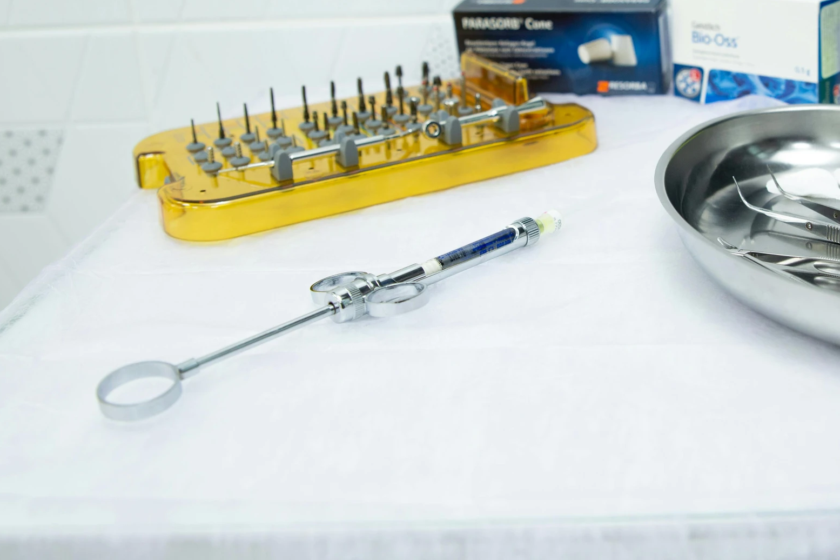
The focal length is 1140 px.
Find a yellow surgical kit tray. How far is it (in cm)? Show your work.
Position in the image: (356, 148)
Opposite edges: (143, 187), (589, 111)
Size in pixels = sqrt((589 - 143)^2 + (187 - 111)^2) = 452 px
Real size ≈ 23.7 cm
Depth = focal length * real size / size in pixels = 1140 * 23.7 / 452 = 59.8 cm
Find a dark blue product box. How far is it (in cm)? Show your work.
Position in the image: (572, 41)
Opposite edges: (452, 20), (669, 53)
Size in pixels = sqrt((669 - 452)^2 + (53 - 20)^2) = 219 px
Real size ≈ 13.4 cm
Depth = focal length * real size / size in pixels = 1140 * 13.4 / 219 = 69.8 cm
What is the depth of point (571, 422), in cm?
40.1
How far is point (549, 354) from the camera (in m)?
0.440
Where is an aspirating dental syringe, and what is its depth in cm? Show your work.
Position in the image: (336, 305)
Opposite edges: (100, 404), (560, 217)
Size in pixels = sqrt((560 - 100)^2 + (404 - 217)^2) = 497 px
Real size ≈ 20.4 cm
Depth = focal length * real size / size in pixels = 1140 * 20.4 / 497 = 46.8 cm
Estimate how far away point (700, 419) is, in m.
0.399
